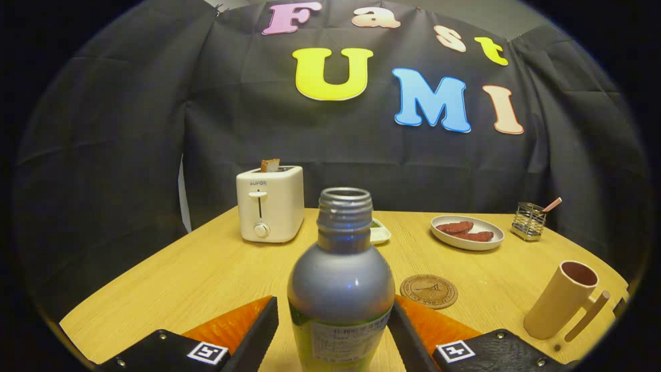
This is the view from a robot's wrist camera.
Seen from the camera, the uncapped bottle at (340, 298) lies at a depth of 0.087m.
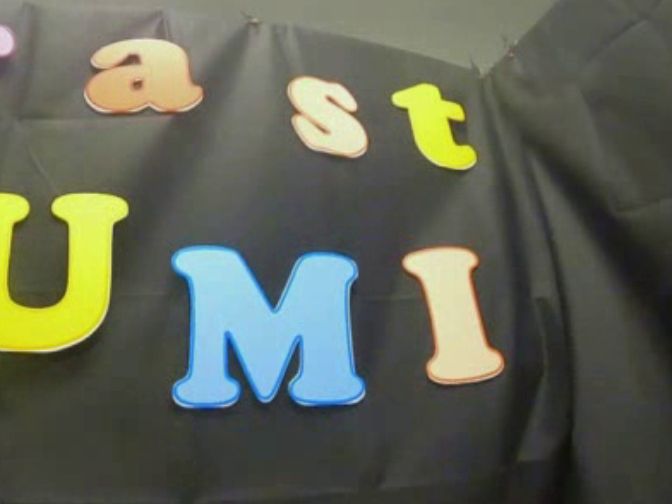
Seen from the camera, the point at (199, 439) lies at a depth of 0.772m.
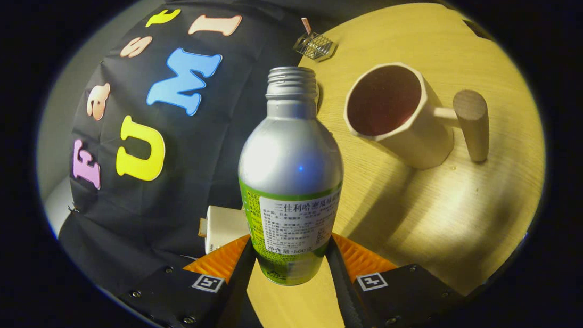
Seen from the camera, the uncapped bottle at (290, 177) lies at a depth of 0.079m.
